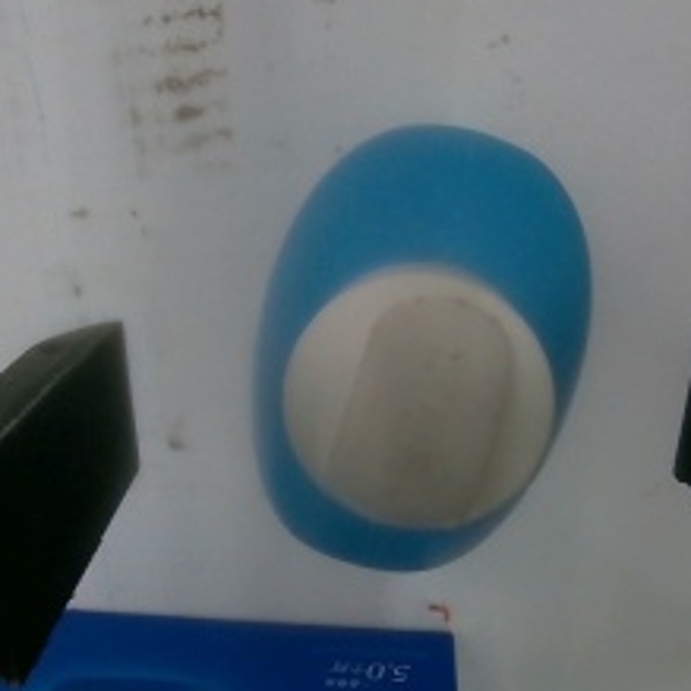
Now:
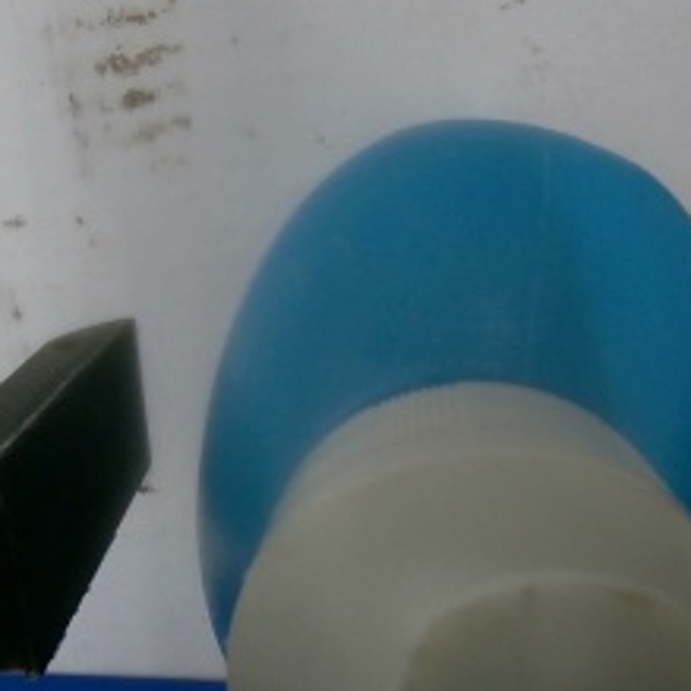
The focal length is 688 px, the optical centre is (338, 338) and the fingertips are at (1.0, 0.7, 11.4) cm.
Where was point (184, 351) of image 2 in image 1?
[217, 327]
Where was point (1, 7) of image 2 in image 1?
[79, 36]
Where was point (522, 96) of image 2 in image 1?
[505, 118]
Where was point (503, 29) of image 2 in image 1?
[491, 63]
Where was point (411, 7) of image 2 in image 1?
[416, 44]
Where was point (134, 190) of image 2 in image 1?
[181, 189]
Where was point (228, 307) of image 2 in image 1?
[256, 290]
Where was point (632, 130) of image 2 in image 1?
[595, 149]
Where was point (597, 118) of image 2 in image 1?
[567, 138]
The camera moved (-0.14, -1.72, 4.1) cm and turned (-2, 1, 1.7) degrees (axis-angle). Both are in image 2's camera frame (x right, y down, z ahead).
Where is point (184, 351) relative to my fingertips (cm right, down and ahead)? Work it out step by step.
Match in image 1: (217, 327)
Lens distortion: small
Without the rotation = (217, 327) rotated by (2, -1, -1.7) degrees = (204, 307)
Parallax in y = 307 − 351 = -44 px
Pixels from centre = 307 − 338 = -31 px
Depth = (focal length × move down − pixels from centre × move ahead) / parallax = (688 × (-1.72) − (-31) × 4.1) / (-44) = (-1183.36 − (-127.1)) / (-44) = -1056.26 / (-44) = 24.0 cm
Right of the camera = (x − centre x) × depth / focal length = (184 − 338) × 24.0 / 688 = -5.4 cm
Down from the camera = (y − centre y) × depth / focal length = (351 − 338) × 24.0 / 688 = 0.5 cm
From the fingertips = (right, down, depth) − fingertips = (-5.4, 0.5, 24.0) − (1.0, 0.7, 11.4) = (-6.4, -0.2, 12.6) cm
Between the fingers? no
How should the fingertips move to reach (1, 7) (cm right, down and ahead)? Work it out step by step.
Match in image 1: (79, 36)
Lens distortion: small
Without the rotation = (79, 36) rotated by (2, -1, -1.7) degrees = (51, 13)
Parallax in x = 51 − 1 = 50 px
Pixels from centre = 51 − 338 = -287 px
Depth = (focal length × move right − pixels from centre × move ahead) / parallax = (688 × (-0.14) − (-287) × 4.1) / 50 = (-96.32 − (-1176.7)) / 50 = 1080.38 / 50 = 21.6 cm
Right of the camera ≈ -10.7 cm
Down from the camera ≈ -10.5 cm
From the fingertips = (right, down, depth) − fingertips = (-10.7, -10.5, 21.6) − (1.0, 0.7, 11.4) = (-11.7, -11.2, 10.2) cm
Between the fingers? no
